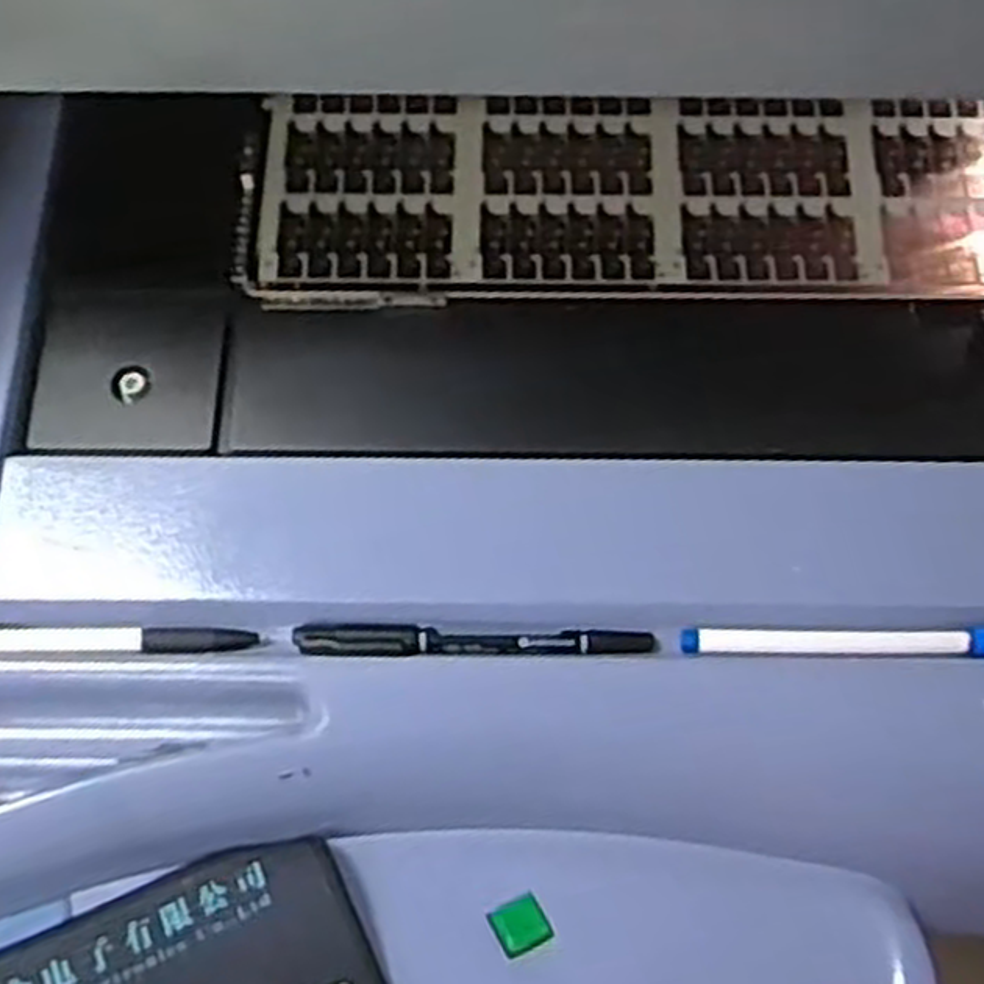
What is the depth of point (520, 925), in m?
0.483
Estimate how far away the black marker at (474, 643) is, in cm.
48.8
